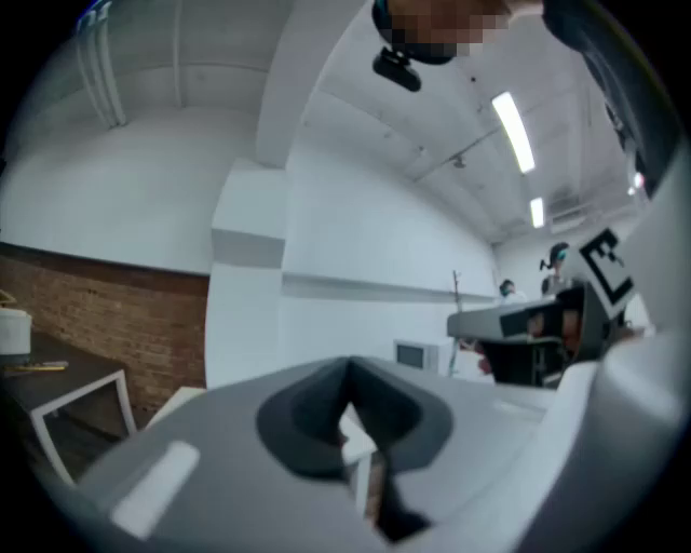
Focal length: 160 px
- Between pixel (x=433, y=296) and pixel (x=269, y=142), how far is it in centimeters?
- 227.5 cm
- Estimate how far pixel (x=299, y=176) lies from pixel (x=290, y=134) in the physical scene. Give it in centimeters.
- 49.4 cm
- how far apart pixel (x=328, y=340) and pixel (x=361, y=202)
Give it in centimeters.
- 125.8 cm
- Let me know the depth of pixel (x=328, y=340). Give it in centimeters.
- 118.3 cm
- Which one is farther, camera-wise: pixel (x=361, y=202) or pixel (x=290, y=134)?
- pixel (x=361, y=202)
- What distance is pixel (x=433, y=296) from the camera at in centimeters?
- 199.6 cm
